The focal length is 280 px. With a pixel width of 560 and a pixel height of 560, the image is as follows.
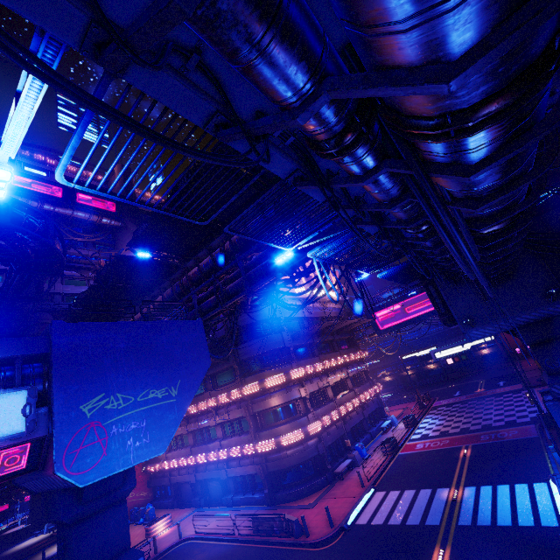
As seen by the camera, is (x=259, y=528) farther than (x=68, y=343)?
Yes

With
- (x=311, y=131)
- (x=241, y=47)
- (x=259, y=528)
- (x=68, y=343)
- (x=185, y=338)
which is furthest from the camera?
(x=259, y=528)

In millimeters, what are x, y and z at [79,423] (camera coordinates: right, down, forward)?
(-7542, 5373, 10516)

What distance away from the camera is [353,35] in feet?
7.99

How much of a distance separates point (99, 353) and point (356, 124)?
43.4ft

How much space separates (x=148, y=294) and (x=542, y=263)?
27972mm

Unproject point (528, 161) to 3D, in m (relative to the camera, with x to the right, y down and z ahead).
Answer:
(4.00, -1.91, 4.50)

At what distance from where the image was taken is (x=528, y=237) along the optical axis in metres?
14.8

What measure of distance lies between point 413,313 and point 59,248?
40912mm

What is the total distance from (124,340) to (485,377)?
174ft

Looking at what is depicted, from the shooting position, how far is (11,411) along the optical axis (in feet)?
30.5

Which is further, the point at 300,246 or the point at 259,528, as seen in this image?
the point at 259,528

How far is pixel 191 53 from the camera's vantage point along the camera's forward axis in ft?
10.5

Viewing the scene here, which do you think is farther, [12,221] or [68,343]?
[12,221]

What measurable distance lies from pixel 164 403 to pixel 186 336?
3687mm

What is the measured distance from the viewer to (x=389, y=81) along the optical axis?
8.23 ft

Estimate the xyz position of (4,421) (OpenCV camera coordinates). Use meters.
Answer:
(-8.95, 4.59, 9.10)

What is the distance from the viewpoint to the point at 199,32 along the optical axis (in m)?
2.43

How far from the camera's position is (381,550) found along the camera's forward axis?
13648 mm

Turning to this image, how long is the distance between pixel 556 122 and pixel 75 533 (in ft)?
61.1

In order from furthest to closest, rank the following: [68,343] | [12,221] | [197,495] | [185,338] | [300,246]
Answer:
[197,495]
[12,221]
[185,338]
[68,343]
[300,246]

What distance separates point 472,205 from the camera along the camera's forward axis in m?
4.99

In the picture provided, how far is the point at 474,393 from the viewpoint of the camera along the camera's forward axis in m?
37.5
